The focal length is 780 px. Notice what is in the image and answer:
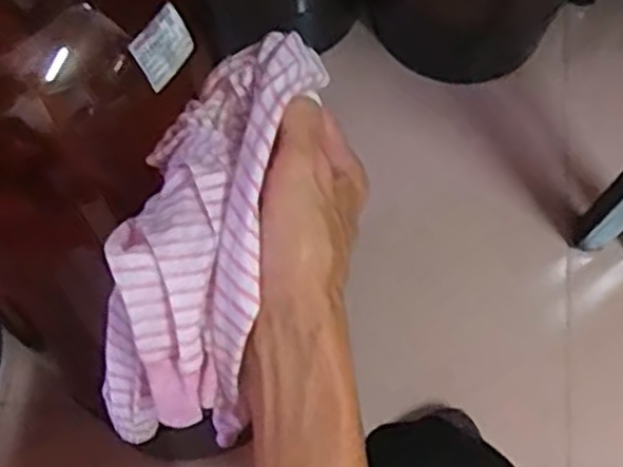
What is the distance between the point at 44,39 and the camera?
0.382 m

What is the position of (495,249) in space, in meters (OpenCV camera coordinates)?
(0.203, 0.017, 0.867)

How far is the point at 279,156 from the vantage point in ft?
1.121

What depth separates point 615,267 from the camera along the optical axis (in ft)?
2.998

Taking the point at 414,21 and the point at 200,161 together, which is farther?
the point at 414,21

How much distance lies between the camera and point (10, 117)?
0.385 metres

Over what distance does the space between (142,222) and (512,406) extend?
571 millimetres

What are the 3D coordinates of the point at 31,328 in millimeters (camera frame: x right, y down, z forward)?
(-217, 73, 596)

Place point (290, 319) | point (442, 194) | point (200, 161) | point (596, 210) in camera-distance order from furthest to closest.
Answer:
point (442, 194) > point (596, 210) > point (200, 161) > point (290, 319)

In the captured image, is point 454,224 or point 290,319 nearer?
point 290,319

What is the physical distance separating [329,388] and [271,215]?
76mm

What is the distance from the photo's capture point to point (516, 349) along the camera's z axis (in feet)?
2.747

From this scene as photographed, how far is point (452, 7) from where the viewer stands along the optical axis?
0.873 meters

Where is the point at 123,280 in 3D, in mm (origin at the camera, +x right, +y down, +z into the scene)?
(-82, 21, 336)

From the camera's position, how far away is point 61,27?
38.4 cm

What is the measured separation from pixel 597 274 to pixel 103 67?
0.685 metres

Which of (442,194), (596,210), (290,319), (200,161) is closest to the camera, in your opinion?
(290,319)

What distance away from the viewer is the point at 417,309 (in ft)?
2.812

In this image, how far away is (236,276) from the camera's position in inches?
13.27

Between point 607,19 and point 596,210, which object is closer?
point 596,210

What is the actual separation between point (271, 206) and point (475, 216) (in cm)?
58.1

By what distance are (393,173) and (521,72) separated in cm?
19.9

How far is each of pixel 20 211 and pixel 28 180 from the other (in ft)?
0.125
